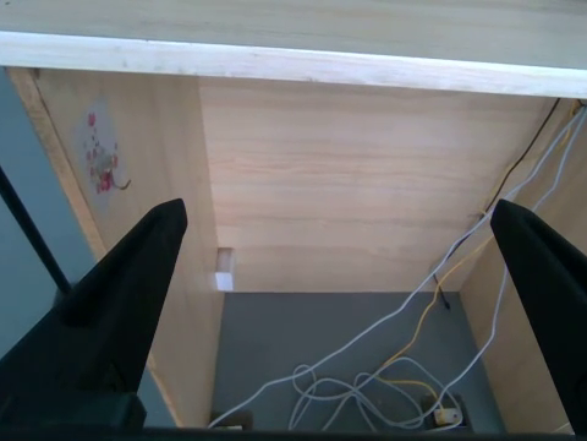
Determine whether the spot at pixel 354,357 is positioned at a distance of less than 90 centimetres from the camera. (yes/no)
No

camera to the spot at pixel 399,328 distance pls
Roughly 119.8 centimetres.

How far apart are the spot at pixel 428,235 and the spot at pixel 504,316 in real space, point to point?
Best guess: 28.6 centimetres.

Which object has the greater depth, the spot at pixel 541,21 or the spot at pixel 195,140?
The more distant is the spot at pixel 195,140.

The spot at pixel 541,21 and the spot at pixel 399,328: distance?
It comes to 102.6 centimetres.

Could you estimate how far the spot at pixel 343,186 is from the camera?
96.1 centimetres or so.

Measure the straight-line distance from the spot at pixel 343,186 to the spot at pixel 195,140.
That's roughly 36.6 centimetres.

